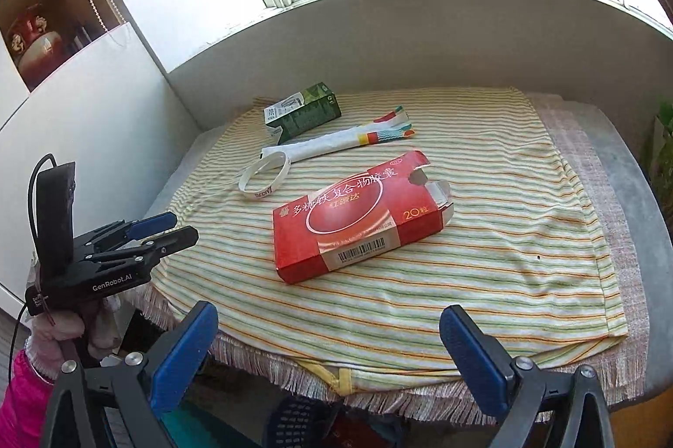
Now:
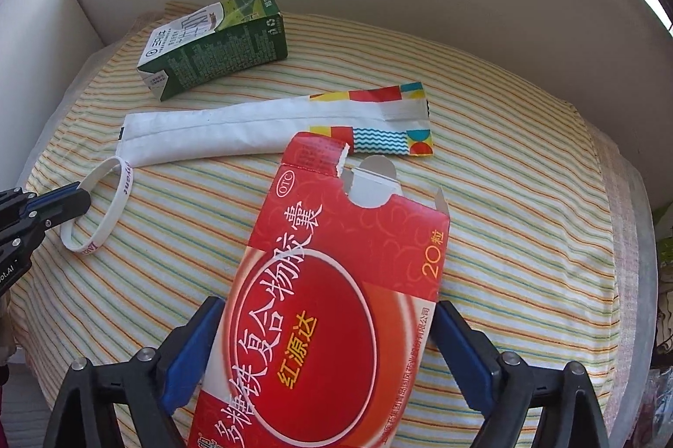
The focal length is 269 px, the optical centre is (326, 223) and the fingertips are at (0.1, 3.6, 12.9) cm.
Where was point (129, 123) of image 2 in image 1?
[266, 150]
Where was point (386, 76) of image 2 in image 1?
[390, 112]
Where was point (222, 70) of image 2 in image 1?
[310, 124]
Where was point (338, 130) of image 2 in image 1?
[370, 134]
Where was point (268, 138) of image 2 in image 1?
[341, 143]
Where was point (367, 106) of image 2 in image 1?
[381, 123]
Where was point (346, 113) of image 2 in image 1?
[373, 128]
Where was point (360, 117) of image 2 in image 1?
[379, 128]
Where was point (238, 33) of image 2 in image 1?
[315, 105]
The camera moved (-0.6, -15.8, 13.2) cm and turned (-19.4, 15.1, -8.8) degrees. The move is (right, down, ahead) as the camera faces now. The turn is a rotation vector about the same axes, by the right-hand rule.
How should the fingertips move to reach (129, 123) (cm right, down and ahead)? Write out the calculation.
Match in image 1: (266, 150)
Lens distortion: too large to triangulate
Estimated depth ≈ 14.0 cm
Right of the camera ≈ -13.7 cm
Down from the camera ≈ -7.0 cm
From the fingertips = (right, down, depth) - fingertips = (-13.7, -7.0, 14.0) - (0.1, 3.6, 12.9) = (-13.8, -10.6, 1.1) cm
Is that point where the fingertips would close? no
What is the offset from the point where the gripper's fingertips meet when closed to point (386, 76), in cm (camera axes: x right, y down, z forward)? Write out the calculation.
Match in image 1: (390, 112)
Lens distortion: significant, but it mostly cancels in the depth
With the camera's turn undone = (390, 112) rotated by (19.4, -15.1, 8.8) degrees = (351, -1)
Disparity in y = -1 - 76 = -77 px
Pixels from centre = -1 - 223 = -224 px
Depth = (focal length × move down - pixels from centre × move ahead) / disparity = (269 × (-15.8) - (-224) × 13.2) / (-77) = (-4250.2 - (-2956.8)) / (-77) = -1293.4 / (-77) = 16.8 cm
Right of the camera ≈ 4.3 cm
Down from the camera ≈ -10.5 cm
From the fingertips = (right, down, depth) - fingertips = (4.3, -10.5, 16.8) - (0.1, 3.6, 12.9) = (4.2, -14.1, 3.9) cm
Is that point where the fingertips would close? no
